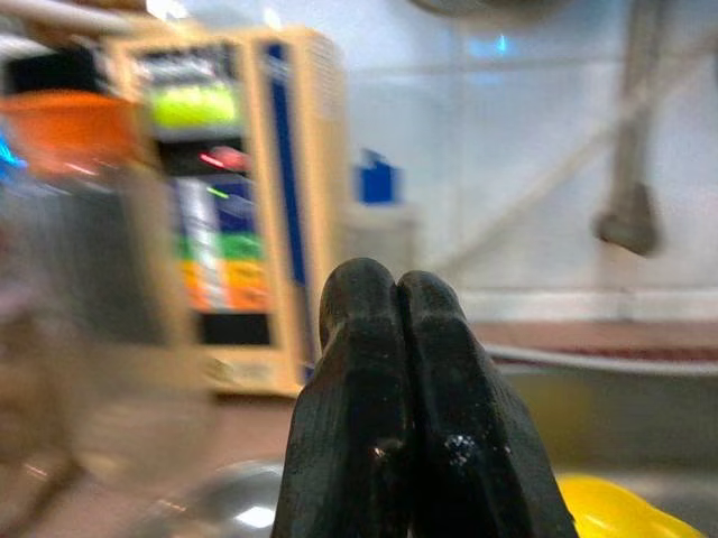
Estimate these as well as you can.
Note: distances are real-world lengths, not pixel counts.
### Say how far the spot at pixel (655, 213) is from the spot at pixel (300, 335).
329 millimeters

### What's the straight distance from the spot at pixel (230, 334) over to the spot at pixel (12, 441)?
142 millimeters

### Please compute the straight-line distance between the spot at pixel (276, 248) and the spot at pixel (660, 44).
397 millimeters

